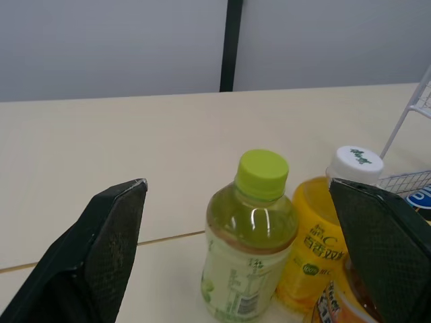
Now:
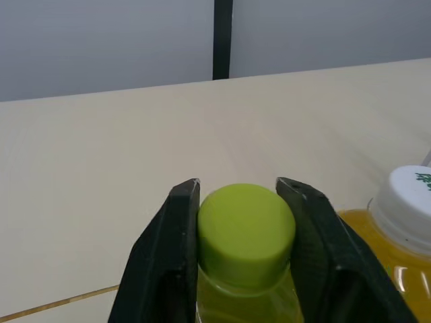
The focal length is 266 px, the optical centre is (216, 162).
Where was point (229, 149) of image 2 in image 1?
[234, 149]
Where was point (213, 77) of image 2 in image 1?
[220, 90]
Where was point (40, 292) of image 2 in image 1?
hidden
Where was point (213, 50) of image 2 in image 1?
[221, 65]
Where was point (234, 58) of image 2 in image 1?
[239, 73]
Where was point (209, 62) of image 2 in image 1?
[216, 76]
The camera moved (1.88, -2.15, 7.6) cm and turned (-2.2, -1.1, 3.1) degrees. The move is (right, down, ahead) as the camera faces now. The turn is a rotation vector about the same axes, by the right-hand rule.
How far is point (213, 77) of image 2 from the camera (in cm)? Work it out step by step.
Match in image 1: (220, 90)
Lens distortion: small
Corrected for the turn = (220, 90) rotated by (2.2, 1.1, -3.1) degrees = (221, 79)
Disparity in x = 221 - 213 = 8 px, too small to triangulate
Estimated depth ≈ 67.3 cm
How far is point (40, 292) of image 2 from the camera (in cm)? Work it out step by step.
Match in image 1: hidden, so can't triangulate
Estimated depth ≈ 21.3 cm
